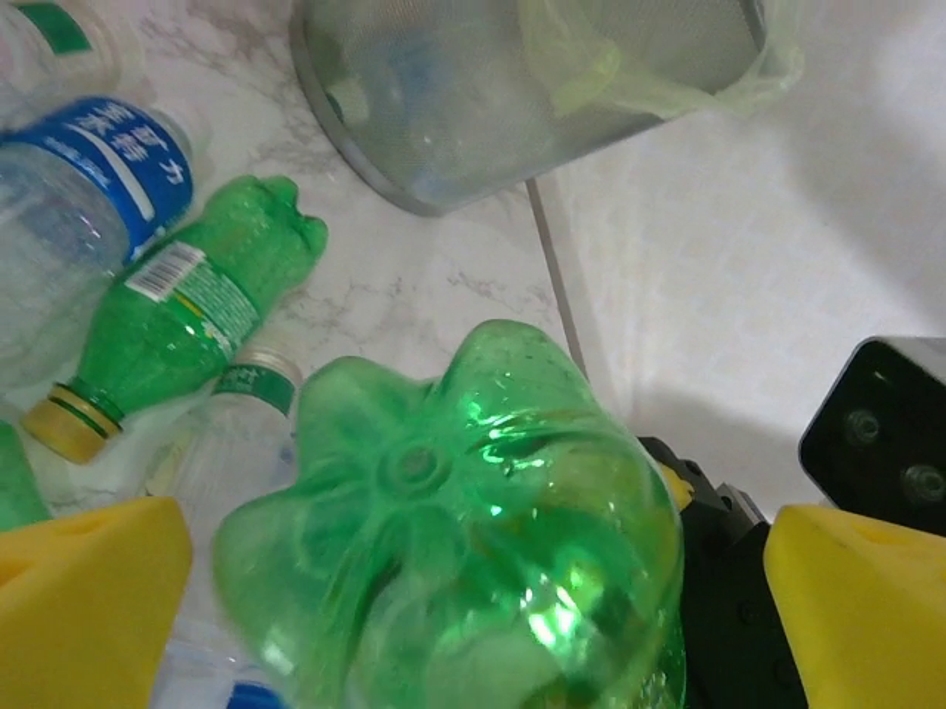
Which side of the image, left or right, is farther from the yellow cap at pixel [64, 421]?
right

If the blue-capped bottle at pixel [96, 177] were reflected across the gripper in the camera view, which side of the gripper would it end up on, right or left?
right

If y increases upward from the bottom of the image, is the y of the blue-capped bottle at pixel [96, 177] minus the y of the green bottle at pixel [172, 321] positive or negative?
positive

